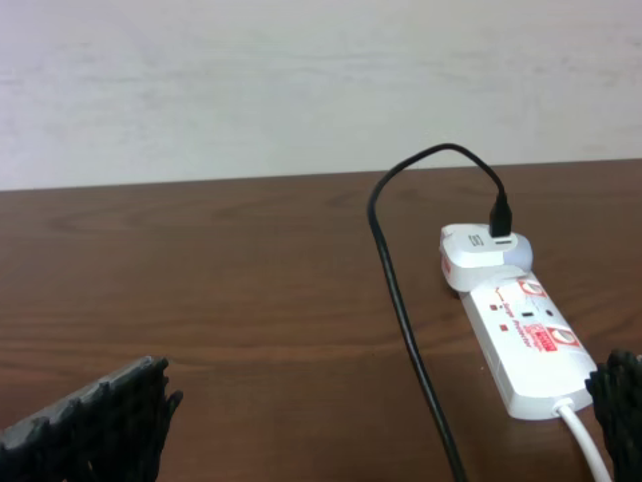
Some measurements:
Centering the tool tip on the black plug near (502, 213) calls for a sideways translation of 10.3 cm right.
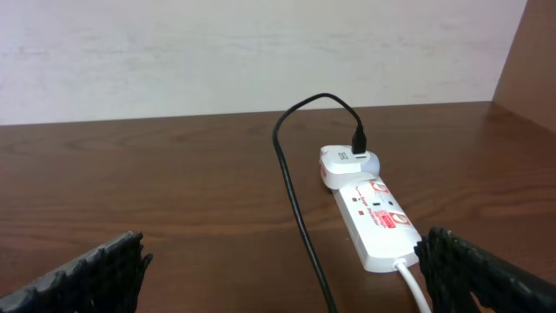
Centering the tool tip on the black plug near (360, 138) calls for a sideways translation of 10.3 cm right.
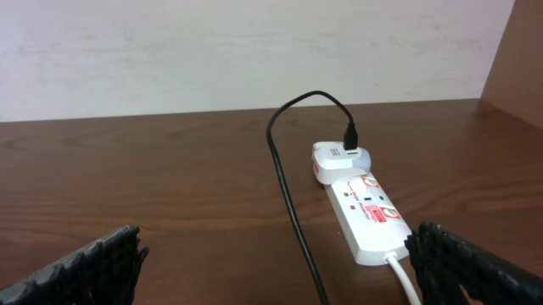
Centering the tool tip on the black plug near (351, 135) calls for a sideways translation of 10.3 cm right.
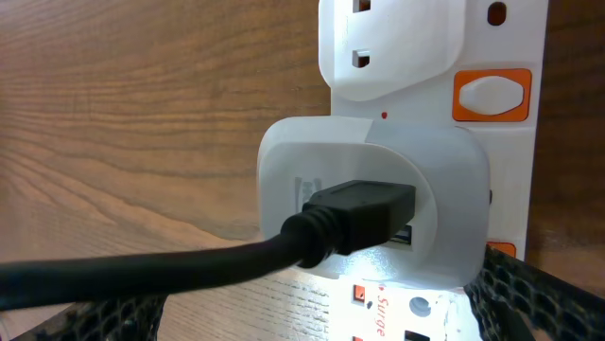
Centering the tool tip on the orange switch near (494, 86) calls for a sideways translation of 5.9 cm right.
